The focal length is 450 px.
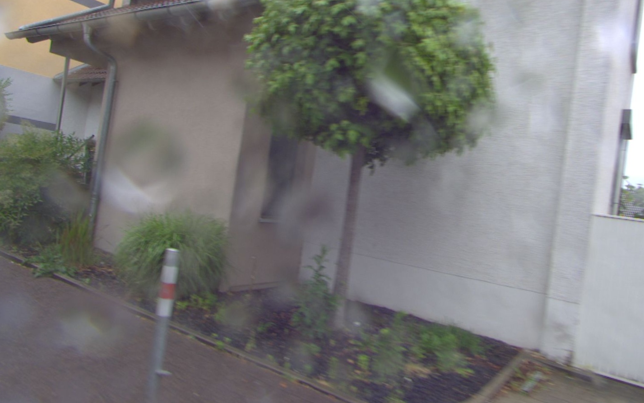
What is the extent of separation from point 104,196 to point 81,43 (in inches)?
116

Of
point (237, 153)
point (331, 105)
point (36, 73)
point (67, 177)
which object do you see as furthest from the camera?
point (36, 73)

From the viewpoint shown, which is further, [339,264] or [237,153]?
[339,264]

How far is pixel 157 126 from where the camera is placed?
6.95 metres

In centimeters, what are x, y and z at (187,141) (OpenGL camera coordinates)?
(-187, 82, -650)

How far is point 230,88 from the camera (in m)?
6.04

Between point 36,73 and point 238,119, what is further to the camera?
point 36,73

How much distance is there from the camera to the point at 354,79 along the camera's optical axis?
3771mm

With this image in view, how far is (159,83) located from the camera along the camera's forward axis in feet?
23.0

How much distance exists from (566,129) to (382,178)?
96.7 inches

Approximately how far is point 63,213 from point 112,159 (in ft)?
3.60

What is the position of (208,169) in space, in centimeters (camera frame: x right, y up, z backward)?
(-150, 42, -617)

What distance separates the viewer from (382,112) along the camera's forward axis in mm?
4156

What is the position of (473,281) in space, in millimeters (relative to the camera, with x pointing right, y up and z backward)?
(1873, -946, -5355)

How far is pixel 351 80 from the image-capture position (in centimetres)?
377

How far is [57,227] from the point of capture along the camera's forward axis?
754 centimetres

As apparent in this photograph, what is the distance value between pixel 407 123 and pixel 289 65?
1206 millimetres

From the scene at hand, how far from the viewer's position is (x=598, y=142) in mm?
4495

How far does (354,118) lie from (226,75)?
8.24ft

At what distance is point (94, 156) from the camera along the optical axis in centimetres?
789

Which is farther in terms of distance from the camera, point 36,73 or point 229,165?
point 36,73

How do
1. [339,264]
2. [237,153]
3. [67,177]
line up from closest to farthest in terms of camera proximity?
[237,153], [339,264], [67,177]

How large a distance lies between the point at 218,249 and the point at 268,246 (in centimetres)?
116
